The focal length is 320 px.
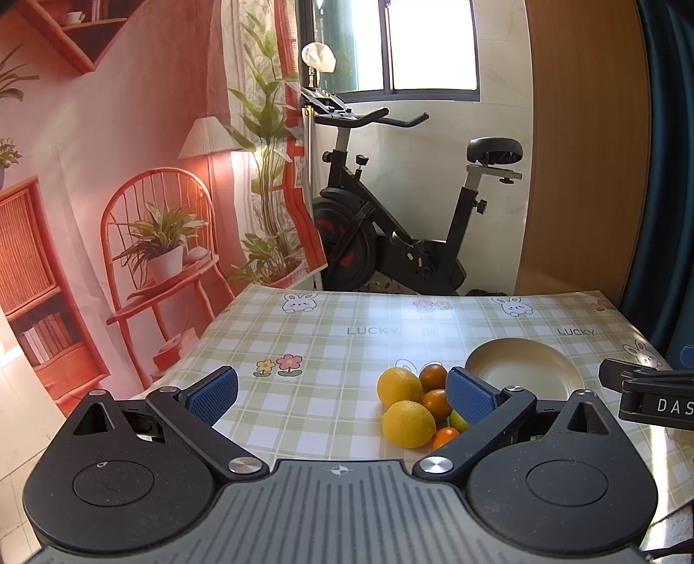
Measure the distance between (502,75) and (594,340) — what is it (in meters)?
1.123

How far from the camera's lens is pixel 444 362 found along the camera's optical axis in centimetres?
48.7

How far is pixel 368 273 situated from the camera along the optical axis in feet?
4.755

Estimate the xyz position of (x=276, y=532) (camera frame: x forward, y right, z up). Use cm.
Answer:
(4.2, -1.0, -3.9)

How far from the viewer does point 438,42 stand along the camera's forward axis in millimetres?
1160

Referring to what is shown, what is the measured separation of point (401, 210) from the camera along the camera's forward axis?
1.554 metres

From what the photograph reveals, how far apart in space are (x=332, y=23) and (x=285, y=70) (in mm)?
779

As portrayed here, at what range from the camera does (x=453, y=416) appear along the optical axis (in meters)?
0.354

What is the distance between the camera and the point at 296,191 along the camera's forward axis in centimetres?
132.8

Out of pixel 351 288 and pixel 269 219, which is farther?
pixel 351 288

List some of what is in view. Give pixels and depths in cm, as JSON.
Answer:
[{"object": "plate", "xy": [525, 368], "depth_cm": 44.1}, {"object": "printed red backdrop", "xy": [108, 195], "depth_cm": 64.8}]

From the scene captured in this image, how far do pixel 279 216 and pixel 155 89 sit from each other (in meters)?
0.726

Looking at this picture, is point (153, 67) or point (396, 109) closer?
point (153, 67)

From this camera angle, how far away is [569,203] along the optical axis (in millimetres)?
610

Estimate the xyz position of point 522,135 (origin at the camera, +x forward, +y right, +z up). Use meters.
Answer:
(1.070, 0.751, 0.650)

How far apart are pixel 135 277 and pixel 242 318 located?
408 mm

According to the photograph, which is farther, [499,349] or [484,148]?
[484,148]

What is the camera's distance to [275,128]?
42.76 inches
